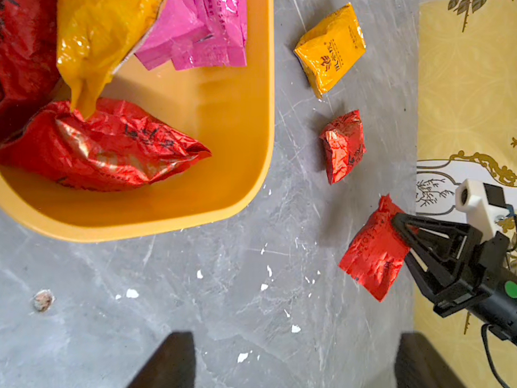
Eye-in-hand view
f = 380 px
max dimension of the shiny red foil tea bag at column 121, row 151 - 4 inches.
